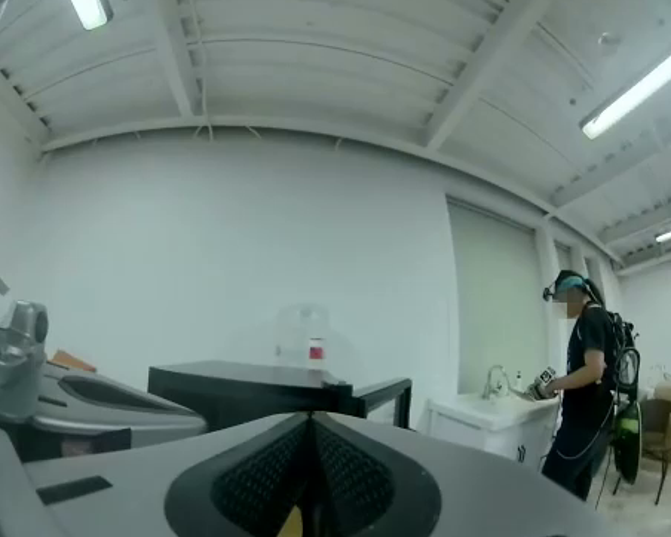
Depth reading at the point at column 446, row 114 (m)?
1.39

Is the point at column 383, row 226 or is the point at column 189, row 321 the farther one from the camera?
point at column 383, row 226

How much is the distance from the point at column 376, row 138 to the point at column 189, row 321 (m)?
1.78

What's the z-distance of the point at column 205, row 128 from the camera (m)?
1.53

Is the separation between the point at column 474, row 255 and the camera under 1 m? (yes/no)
no

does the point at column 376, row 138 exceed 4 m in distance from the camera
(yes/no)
no

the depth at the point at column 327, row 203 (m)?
1.50

